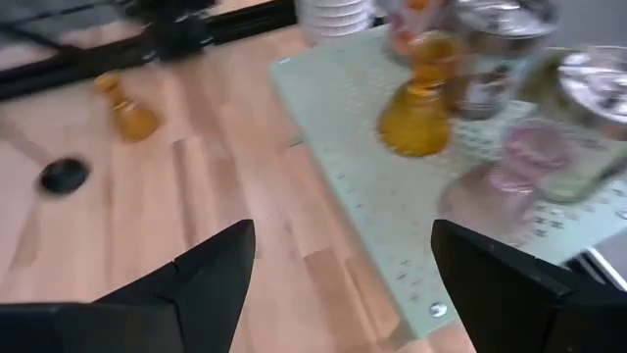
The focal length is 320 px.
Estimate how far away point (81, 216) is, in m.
0.438
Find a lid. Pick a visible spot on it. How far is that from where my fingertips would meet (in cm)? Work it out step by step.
Where the fingertips would meet: pixel (351, 231), depth ~ 10.9 cm
Lid: pixel (506, 18), depth ~ 25.4 cm
Ahead = object depth - fingertip depth = 25.4 - 10.9 = 14.5 cm
Right of the fingertips ~ 13.9 cm
Down from the fingertips ~ -14.7 cm
Total distance = sqrt(ahead**2 + right**2 + down**2) = sqrt(14.5**2 + 13.9**2 + (-14.7)**2) = 24.9 cm
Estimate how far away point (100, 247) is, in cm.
40.9
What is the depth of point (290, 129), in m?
0.503
